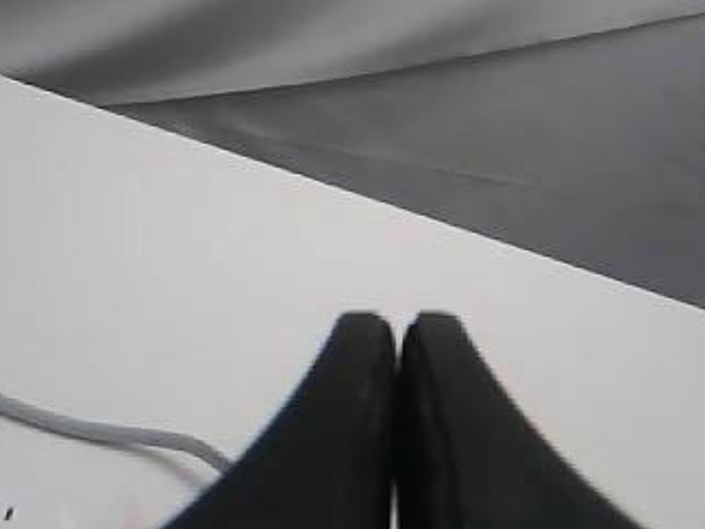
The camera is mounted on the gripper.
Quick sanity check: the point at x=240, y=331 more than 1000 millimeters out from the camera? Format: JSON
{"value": false}
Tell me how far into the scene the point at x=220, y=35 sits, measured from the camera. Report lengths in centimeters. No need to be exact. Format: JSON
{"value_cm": 148}
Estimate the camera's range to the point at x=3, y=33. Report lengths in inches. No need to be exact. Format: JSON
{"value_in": 62}
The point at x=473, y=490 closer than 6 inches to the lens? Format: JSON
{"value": true}
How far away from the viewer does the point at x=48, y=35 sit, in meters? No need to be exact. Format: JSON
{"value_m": 1.56}
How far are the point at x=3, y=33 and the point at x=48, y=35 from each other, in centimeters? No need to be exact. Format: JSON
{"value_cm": 8}
